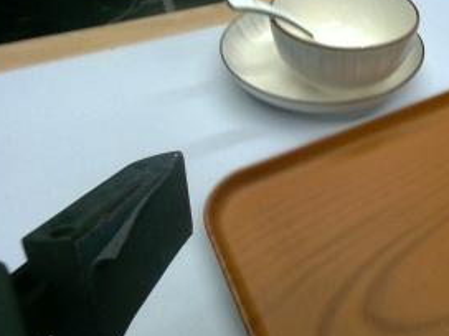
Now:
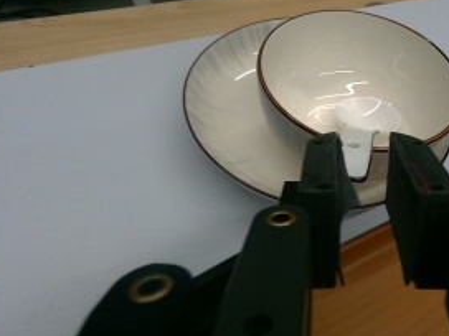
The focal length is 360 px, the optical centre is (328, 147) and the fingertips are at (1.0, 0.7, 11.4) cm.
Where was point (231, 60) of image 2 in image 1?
[254, 31]
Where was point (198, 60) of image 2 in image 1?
[230, 28]
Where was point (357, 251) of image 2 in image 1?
[360, 132]
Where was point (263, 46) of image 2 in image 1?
[273, 1]
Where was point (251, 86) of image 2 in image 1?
[270, 45]
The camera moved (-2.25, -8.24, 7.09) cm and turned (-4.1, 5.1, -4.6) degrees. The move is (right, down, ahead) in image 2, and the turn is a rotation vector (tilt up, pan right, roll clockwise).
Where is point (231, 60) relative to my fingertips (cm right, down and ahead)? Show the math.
Same point in image 1: (254, 31)
Lens distortion: small
Corrected for the turn = (254, 31) rotated by (4.1, -5.1, 4.6) degrees = (229, -8)
Shift in y = -8 - 60 = -68 px
Pixels from centre = -8 - 147 = -155 px
Depth = (focal length * move down - pixels from centre * move ahead) / shift = (360 * (-8.24) - (-155) * 7.09) / (-68) = (-2966.4 - (-1098.95)) / (-68) = -1867.45 / (-68) = 27.5 cm
Right of the camera = (x - centre x) * depth / focal length = (231 - 328) * 27.5 / 360 = -7.4 cm
Down from the camera = (y - centre y) * depth / focal length = (60 - 147) * 27.5 / 360 = -6.6 cm
From the fingertips = (right, down, depth) - fingertips = (-7.4, -6.6, 27.5) - (1.0, 0.7, 11.4) = (-8.4, -7.3, 16.1) cm
Between the fingers? no
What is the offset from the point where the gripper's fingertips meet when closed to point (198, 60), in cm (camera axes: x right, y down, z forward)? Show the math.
Same point in image 1: (230, 28)
Lens distortion: small
Corrected for the turn = (230, 28) rotated by (4.1, -5.1, 4.6) degrees = (203, -15)
Shift in y = -15 - 60 = -75 px
Pixels from centre = -15 - 147 = -162 px
Depth = (focal length * move down - pixels from centre * move ahead) / shift = (360 * (-8.24) - (-162) * 7.09) / (-75) = (-2966.4 - (-1148.58)) / (-75) = -1817.82 / (-75) = 24.2 cm
Right of the camera = (x - centre x) * depth / focal length = (198 - 328) * 24.2 / 360 = -8.7 cm
Down from the camera = (y - centre y) * depth / focal length = (60 - 147) * 24.2 / 360 = -5.8 cm
From the fingertips = (right, down, depth) - fingertips = (-8.7, -5.8, 24.2) - (1.0, 0.7, 11.4) = (-9.7, -6.5, 12.8) cm
Between the fingers? no
